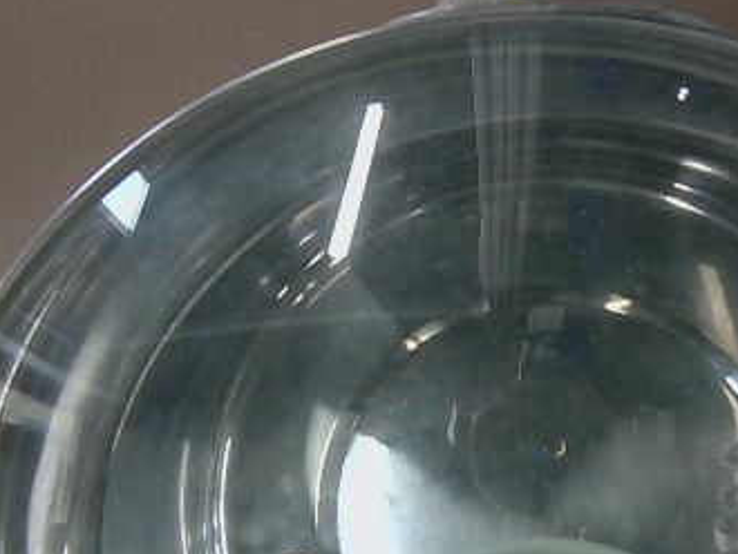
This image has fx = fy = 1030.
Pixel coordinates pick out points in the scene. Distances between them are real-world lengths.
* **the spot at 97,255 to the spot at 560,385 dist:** 13.0 cm
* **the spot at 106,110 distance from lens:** 34.8 cm
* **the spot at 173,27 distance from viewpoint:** 34.3 cm
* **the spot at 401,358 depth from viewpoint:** 27.8 cm
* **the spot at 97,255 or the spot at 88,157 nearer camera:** The spot at 97,255
